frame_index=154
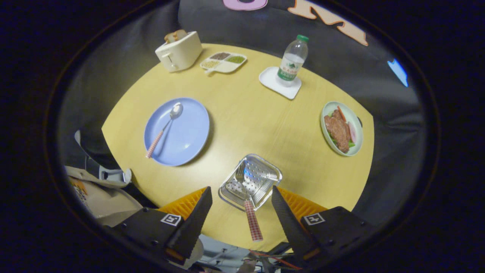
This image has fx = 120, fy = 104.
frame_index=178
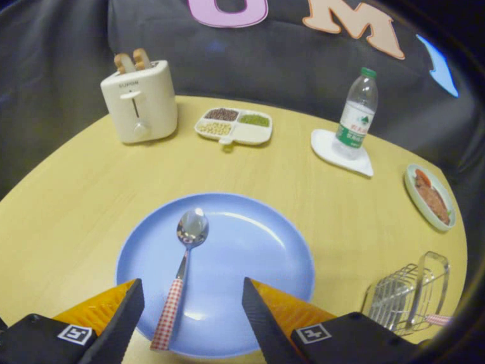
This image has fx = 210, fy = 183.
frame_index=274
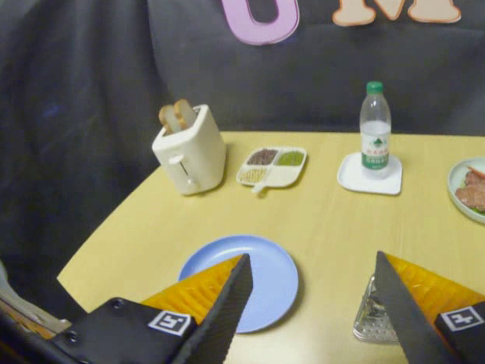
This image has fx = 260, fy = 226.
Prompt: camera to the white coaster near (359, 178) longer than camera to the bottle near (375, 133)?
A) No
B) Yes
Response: B)

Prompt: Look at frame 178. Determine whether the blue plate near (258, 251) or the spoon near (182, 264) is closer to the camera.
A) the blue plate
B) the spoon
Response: B)

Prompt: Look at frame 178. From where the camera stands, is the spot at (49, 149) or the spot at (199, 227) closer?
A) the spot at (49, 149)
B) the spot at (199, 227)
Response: B)

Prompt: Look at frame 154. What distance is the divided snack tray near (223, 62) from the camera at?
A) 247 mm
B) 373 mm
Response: B)

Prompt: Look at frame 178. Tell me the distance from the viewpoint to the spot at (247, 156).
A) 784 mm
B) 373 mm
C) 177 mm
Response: B)

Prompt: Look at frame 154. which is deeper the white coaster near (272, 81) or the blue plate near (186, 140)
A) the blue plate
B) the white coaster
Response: B)

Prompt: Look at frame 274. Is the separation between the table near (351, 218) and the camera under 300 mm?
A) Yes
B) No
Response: B)

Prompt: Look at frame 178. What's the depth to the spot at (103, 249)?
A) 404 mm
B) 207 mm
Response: B)

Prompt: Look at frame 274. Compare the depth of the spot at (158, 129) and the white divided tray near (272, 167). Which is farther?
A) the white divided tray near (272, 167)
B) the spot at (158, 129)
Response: B)

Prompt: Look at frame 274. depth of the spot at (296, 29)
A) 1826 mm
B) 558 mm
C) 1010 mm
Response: B)

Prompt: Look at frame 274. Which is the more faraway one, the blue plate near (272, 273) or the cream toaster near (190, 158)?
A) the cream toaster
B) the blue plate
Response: A)

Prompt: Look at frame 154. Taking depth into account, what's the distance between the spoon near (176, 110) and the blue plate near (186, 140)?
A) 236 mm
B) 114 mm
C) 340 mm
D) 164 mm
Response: B)

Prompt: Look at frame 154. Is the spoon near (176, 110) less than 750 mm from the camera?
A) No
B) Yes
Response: B)

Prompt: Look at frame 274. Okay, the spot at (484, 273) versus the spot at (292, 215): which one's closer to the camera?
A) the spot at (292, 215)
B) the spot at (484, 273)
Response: B)

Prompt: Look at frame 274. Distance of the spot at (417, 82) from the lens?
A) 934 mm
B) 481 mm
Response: B)

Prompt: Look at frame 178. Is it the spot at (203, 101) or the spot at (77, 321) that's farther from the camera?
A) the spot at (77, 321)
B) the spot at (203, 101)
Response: B)

